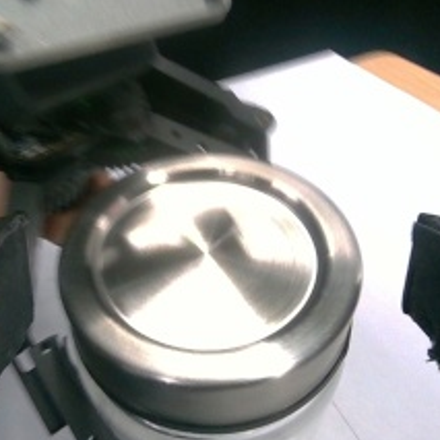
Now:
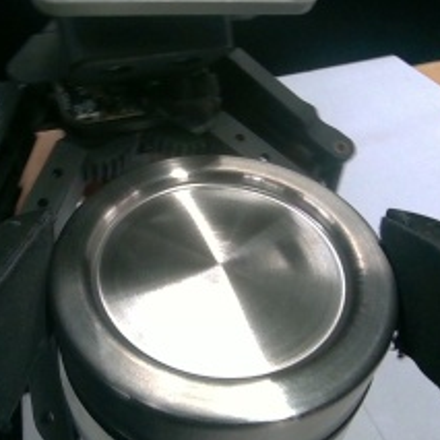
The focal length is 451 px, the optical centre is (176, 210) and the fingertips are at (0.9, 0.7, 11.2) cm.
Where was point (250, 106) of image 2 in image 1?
[172, 101]
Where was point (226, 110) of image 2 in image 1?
[155, 111]
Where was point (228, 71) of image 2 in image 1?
[151, 77]
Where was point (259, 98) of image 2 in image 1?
[180, 93]
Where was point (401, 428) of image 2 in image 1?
[364, 412]
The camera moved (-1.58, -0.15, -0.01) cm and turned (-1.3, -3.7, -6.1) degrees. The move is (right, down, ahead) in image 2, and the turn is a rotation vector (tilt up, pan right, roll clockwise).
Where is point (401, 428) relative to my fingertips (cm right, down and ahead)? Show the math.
In image 1: (364, 412)
Lens distortion: small
With the camera's turn undone = (364, 412) rotated by (1.3, 3.7, 6.1) degrees = (374, 426)
Parallax in x = 374 − 401 = -27 px
Pixels from centre = 374 − 176 = 198 px
Depth = (focal length × move right − pixels from centre × move ahead) ÷ parallax = (451 × (-1.58) − 198 × (-0.01)) ÷ (-27) = (-712.58 − (-1.98)) ÷ (-27) = -710.6 ÷ (-27) = 26.3 cm
Right of the camera ≈ 13.3 cm
Down from the camera ≈ 12.9 cm
From the fingertips = (right, down, depth) − fingertips = (13.3, 12.9, 26.3) − (0.9, 0.7, 11.2) = (12.4, 12.2, 15.1) cm
Would closing now pinch that exact spot? no
